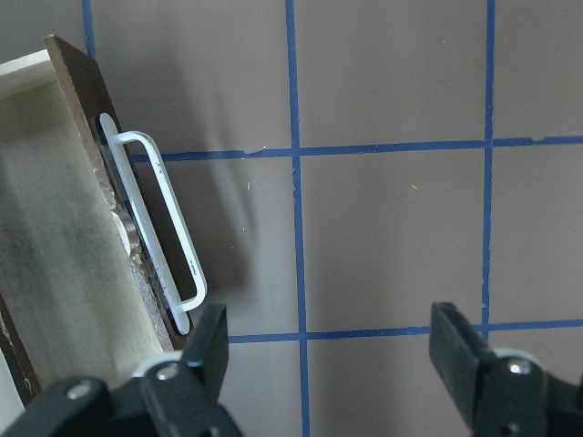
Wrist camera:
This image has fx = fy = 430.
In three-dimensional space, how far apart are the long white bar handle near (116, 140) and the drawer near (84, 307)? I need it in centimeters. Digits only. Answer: 17.0
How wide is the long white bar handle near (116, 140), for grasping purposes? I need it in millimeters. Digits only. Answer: 37
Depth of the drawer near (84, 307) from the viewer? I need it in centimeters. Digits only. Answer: 41.3
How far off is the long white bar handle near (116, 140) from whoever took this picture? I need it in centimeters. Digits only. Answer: 36.1
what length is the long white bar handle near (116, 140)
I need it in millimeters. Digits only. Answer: 164
